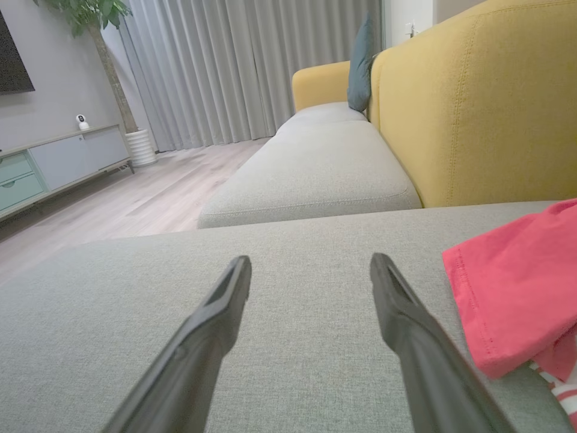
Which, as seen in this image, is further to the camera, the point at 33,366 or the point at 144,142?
the point at 144,142

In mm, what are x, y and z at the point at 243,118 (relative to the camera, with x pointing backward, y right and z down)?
(-3898, -560, -1231)

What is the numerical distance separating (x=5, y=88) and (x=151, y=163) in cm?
139.6

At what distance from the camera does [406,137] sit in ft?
2.776

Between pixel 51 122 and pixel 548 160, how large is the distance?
3420mm

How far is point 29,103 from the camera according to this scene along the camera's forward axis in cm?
251.9

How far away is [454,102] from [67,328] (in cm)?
67.4

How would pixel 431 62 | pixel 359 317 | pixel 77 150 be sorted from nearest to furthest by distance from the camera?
pixel 359 317, pixel 431 62, pixel 77 150

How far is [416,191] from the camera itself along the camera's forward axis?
0.732m

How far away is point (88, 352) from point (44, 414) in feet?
0.208

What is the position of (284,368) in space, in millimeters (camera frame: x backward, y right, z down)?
(-237, -3, 126)

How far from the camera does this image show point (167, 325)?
0.312 meters

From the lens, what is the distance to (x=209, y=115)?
155.36 inches

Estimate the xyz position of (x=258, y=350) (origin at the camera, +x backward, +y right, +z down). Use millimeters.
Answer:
(-258, -27, 120)

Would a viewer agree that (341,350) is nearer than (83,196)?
Yes

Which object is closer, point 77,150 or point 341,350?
point 341,350

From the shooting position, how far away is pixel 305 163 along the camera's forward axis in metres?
0.867

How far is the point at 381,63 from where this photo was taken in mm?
1510

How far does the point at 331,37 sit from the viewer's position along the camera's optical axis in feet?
11.157

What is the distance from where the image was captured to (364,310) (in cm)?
27.3

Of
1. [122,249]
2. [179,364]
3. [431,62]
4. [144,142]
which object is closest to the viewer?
[179,364]

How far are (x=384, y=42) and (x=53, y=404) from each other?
11.945 ft

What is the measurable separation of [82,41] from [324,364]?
13.065 ft
